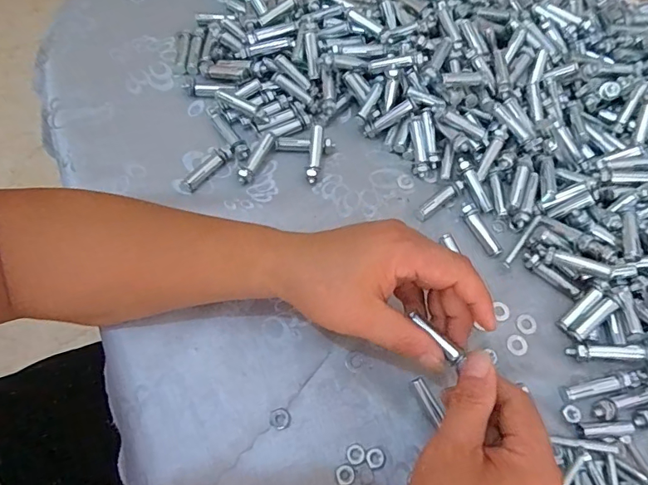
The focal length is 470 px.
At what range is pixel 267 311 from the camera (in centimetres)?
37.3

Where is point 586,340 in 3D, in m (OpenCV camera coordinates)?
(0.205, 0.076, 0.368)

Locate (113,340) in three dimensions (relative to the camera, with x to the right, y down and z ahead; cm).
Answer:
(-16.0, 7.4, 35.8)

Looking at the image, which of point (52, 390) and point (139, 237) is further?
point (52, 390)

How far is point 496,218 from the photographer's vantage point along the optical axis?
1.379 ft

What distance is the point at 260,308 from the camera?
1.224ft

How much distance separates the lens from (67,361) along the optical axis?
0.558 metres

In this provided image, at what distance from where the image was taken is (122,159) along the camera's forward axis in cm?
42.1

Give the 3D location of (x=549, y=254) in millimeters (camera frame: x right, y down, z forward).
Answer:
(186, 10, 387)

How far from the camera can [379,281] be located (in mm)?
283

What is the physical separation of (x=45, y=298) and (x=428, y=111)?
0.347m

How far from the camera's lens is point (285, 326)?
14.53 inches

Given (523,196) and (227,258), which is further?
(523,196)

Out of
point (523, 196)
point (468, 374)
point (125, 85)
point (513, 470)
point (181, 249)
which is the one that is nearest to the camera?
point (513, 470)

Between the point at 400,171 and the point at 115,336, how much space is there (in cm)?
28.1

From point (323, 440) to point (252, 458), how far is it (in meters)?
0.051

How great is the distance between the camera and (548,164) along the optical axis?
43.1cm

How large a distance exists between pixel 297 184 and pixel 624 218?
27.6 cm

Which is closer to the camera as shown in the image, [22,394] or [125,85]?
[125,85]

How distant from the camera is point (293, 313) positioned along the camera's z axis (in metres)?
0.373

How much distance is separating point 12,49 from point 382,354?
152.8cm

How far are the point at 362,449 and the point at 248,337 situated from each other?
4.60 inches

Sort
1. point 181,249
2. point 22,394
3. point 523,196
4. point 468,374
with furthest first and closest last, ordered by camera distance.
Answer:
point 22,394
point 523,196
point 181,249
point 468,374
